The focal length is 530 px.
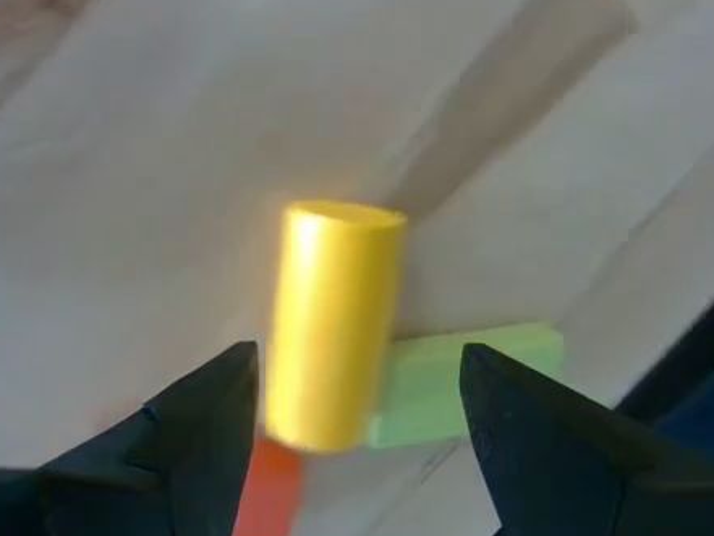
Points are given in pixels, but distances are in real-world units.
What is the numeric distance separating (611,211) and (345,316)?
0.103 meters

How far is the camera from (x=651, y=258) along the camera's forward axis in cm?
18.9

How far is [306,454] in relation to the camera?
17.1 cm

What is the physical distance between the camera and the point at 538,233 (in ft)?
0.560

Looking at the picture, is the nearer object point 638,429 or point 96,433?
point 638,429

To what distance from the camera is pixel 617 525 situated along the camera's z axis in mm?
63

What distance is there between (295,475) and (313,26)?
0.126 meters

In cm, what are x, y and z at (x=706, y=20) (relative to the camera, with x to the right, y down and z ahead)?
(10.5, -7.4, 16.5)

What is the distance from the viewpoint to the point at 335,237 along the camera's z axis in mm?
122

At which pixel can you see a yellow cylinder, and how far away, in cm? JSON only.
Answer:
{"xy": [332, 326], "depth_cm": 12.8}

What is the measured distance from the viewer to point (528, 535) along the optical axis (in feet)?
0.273

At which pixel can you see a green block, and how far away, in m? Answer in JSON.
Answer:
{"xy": [426, 394], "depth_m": 0.161}

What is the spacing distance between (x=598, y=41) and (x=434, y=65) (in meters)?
0.051

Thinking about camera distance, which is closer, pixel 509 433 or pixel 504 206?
pixel 509 433

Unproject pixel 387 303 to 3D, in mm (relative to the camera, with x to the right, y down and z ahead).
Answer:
(7, 9, 133)

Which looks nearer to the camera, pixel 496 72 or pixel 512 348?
pixel 496 72

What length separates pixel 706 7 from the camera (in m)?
0.164

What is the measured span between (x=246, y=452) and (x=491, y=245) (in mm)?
104

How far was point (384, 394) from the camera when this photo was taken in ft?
0.508

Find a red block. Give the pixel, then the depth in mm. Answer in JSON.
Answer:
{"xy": [269, 493], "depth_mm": 154}
